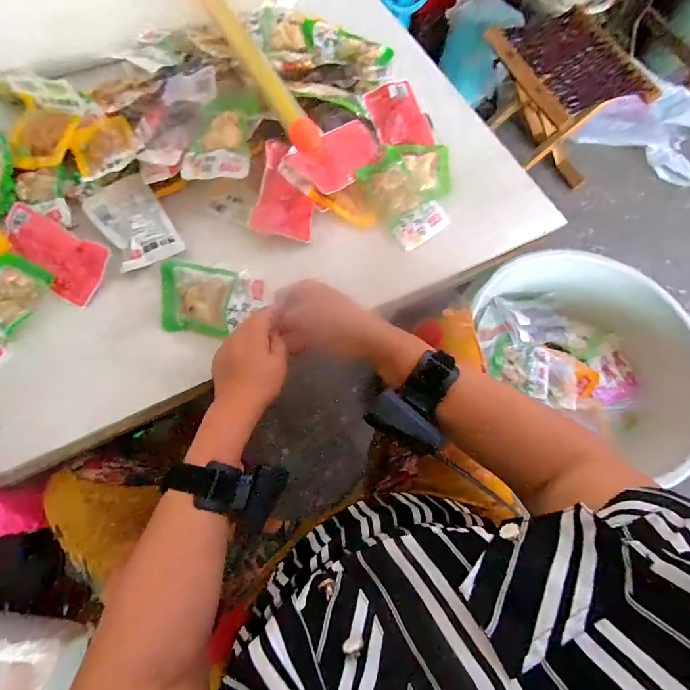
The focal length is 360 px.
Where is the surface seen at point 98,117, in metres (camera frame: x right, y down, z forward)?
(-0.335, -0.309, 0.496)

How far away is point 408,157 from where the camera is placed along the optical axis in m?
0.498

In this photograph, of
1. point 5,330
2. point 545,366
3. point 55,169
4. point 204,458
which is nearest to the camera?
point 204,458

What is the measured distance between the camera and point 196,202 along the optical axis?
481mm

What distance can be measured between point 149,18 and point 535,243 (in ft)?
2.518

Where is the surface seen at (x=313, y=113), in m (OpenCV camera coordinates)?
(-0.043, -0.321, 0.505)

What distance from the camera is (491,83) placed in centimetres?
103.6

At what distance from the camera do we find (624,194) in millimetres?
1164

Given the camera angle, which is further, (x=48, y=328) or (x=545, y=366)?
(x=545, y=366)

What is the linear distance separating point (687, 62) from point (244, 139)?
1.548m

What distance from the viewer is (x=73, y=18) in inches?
23.34

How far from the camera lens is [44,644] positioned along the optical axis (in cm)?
40.4

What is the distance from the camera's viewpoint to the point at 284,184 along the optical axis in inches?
18.44

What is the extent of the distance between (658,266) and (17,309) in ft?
4.976

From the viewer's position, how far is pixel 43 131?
467mm

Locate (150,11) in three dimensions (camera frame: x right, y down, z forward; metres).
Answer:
(-0.346, -0.593, 0.648)

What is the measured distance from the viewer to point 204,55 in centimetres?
50.3

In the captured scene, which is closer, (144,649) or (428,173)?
(144,649)

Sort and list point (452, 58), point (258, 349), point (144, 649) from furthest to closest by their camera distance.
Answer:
point (452, 58) → point (258, 349) → point (144, 649)

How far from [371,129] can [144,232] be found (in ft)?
1.076

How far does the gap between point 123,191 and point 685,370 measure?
117.3cm

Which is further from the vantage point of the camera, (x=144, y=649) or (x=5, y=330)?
(x=5, y=330)

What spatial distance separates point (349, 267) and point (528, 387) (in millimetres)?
558
